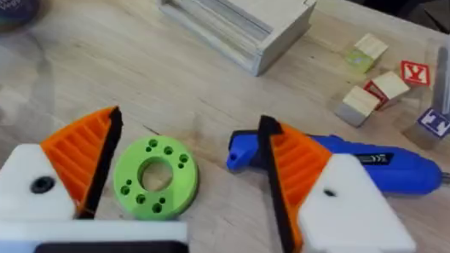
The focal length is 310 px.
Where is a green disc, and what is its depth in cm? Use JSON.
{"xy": [153, 205], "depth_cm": 31.1}
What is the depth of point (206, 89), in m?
0.395
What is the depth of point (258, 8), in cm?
38.5
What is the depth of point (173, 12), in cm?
44.9
